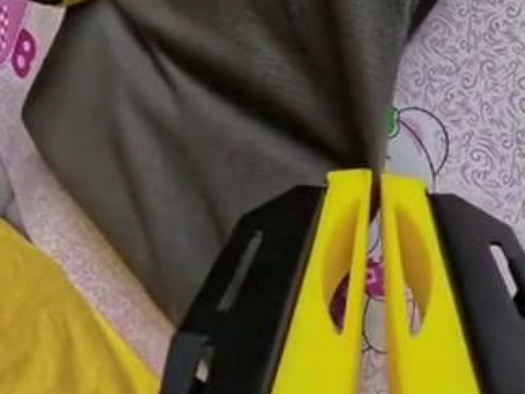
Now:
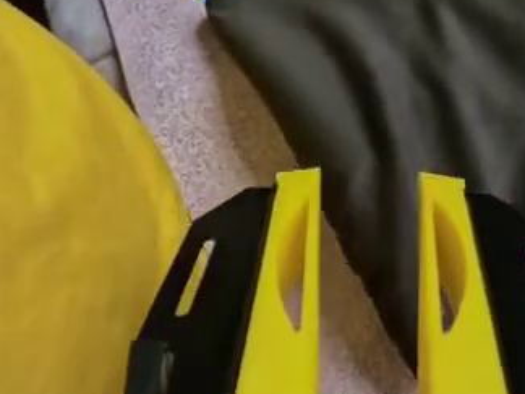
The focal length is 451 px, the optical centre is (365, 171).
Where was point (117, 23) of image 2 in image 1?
[8, 163]
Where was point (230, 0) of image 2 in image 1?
[42, 127]
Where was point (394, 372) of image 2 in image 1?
out of view
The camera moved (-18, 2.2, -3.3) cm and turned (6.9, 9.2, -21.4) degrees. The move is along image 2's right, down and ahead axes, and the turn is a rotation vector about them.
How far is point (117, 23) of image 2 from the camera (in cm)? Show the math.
Same point in image 1: (8, 163)
Lens distortion: too large to triangulate
Depth by eye ≈ 35.9 cm
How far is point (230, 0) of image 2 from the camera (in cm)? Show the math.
Same point in image 1: (42, 127)
Lens distortion: too large to triangulate
Depth by eye ≈ 30.2 cm
